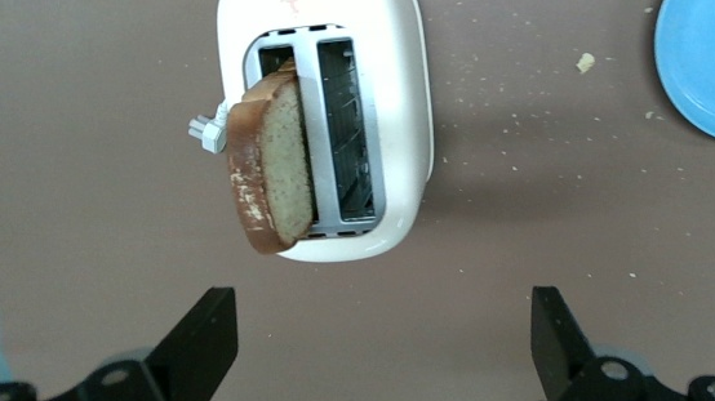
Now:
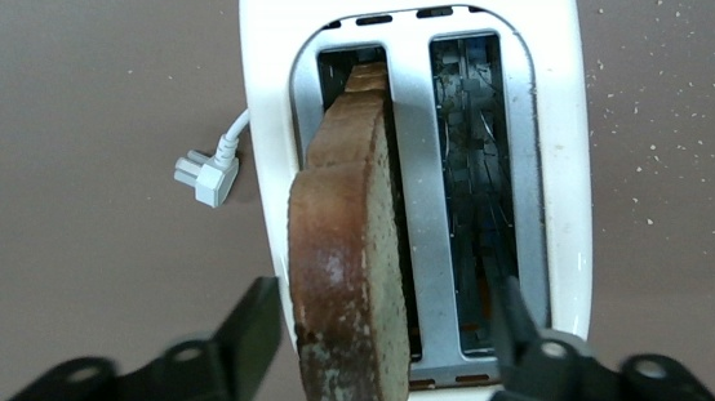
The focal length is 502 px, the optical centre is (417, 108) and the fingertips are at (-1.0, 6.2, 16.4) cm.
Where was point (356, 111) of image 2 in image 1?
[274, 79]
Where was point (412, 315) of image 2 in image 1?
[313, 198]
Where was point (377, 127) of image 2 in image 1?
[283, 87]
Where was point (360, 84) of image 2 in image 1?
[287, 67]
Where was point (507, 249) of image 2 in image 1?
[364, 159]
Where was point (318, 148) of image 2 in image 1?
[247, 94]
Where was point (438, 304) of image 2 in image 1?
[327, 192]
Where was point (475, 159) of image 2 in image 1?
[348, 110]
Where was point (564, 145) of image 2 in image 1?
[388, 98]
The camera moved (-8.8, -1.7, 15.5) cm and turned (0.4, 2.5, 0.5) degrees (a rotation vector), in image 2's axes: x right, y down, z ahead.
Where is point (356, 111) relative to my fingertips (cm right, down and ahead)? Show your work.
In image 1: (274, 79)
Lens distortion: small
Corrected for the turn = (274, 79) rotated by (-0.4, -2.5, -0.5) degrees = (250, 84)
Shift in x = 250 - 356 = -106 px
Pixels from centre = 250 - 417 = -167 px
Depth = (focal length * move right - pixels from centre * move ahead) / shift = (502 * (-8.8) - (-167) * 15.5) / (-106) = (-4417.6 - (-2588.5)) / (-106) = -1829.1 / (-106) = 17.3 cm
Right of the camera = (x - centre x) * depth / focal length = (356 - 417) * 17.3 / 502 = -2.1 cm
Down from the camera = (y - centre y) * depth / focal length = (111 - 108) * 17.3 / 502 = 0.1 cm
Offset = (right, down, depth) - fingertips = (-2.1, 0.1, 17.3) - (-1.0, 6.2, 16.4) = (-1.1, -6.1, 0.9) cm
Between the fingers? no
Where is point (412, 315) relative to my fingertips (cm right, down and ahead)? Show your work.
In image 1: (313, 198)
Lens distortion: small
Corrected for the turn = (313, 198) rotated by (-0.4, -2.5, -0.5) degrees = (291, 204)
Shift in x = 291 - 412 = -121 px
Pixels from centre = 291 - 417 = -126 px
Depth = (focal length * move right - pixels from centre * move ahead) / shift = (502 * (-8.8) - (-126) * 15.5) / (-121) = (-4417.6 - (-1953)) / (-121) = -2464.6 / (-121) = 20.4 cm
Right of the camera = (x - centre x) * depth / focal length = (412 - 417) * 20.4 / 502 = -0.2 cm
Down from the camera = (y - centre y) * depth / focal length = (315 - 108) * 20.4 / 502 = 8.4 cm
Offset = (right, down, depth) - fingertips = (-0.2, 8.4, 20.4) - (-1.0, 6.2, 16.4) = (0.8, 2.2, 4.0) cm
Between the fingers? no
